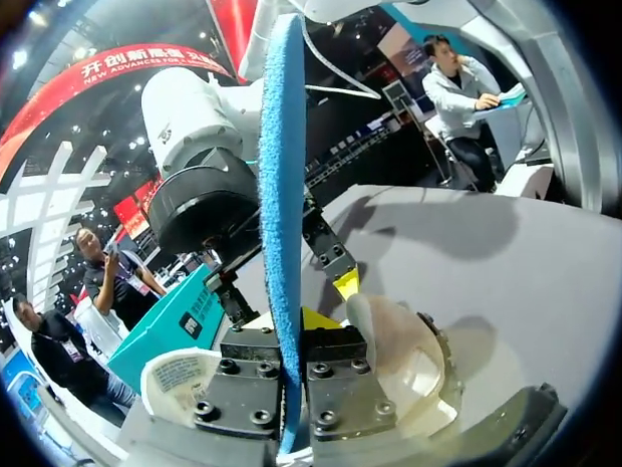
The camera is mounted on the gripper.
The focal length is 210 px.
Q1. Tell me the distance from the camera to the spot at pixel [372, 161]. I need it in centimeters.
A1. 234.0

Q2. Tell me the distance from the camera to the spot at pixel [321, 183]. I need it in centimeters.
A2. 236.0

Q3. Tell me the distance from the camera to the spot at pixel [255, 215]. I need it in centimeters.
A3. 16.7

Q4. Tell me the distance from the camera to the spot at pixel [395, 168]. I need it in centimeters.
A4. 237.6

Q5. Tell me the distance from the camera to the spot at pixel [298, 355]. I need it in centimeters.
A5. 7.1

